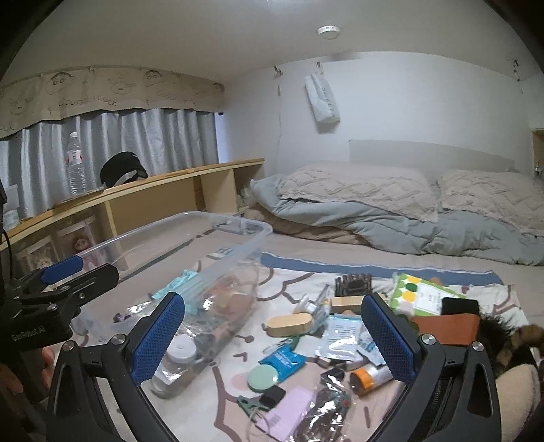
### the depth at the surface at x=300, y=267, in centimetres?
61.5 cm.

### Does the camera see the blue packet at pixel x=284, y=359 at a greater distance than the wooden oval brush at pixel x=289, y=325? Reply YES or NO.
NO.

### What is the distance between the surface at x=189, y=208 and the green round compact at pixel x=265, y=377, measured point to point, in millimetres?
1068 mm.

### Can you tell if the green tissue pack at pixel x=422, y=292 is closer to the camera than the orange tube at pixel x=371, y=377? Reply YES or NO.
NO.

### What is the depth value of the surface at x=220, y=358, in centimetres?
32.9 cm.

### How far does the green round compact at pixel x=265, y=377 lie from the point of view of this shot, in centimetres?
27.1 cm.

